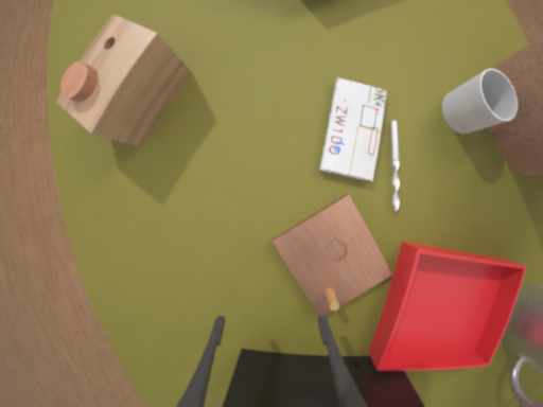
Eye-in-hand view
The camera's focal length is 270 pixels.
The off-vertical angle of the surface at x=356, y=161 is 90 deg.
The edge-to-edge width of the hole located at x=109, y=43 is 1 cm.
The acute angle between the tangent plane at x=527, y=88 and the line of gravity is 1 deg.
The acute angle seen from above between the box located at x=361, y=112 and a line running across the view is 78 deg.
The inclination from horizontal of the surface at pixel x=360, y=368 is 88 deg.
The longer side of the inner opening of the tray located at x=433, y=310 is 11 cm.
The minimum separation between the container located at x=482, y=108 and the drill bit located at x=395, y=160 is 5 cm.
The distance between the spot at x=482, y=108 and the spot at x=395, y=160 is 7 cm.
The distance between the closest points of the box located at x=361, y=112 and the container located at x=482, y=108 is 5 cm.
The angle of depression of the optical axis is 85 deg.
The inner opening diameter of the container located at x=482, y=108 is 3 cm.
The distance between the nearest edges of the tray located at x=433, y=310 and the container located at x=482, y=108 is 9 cm.
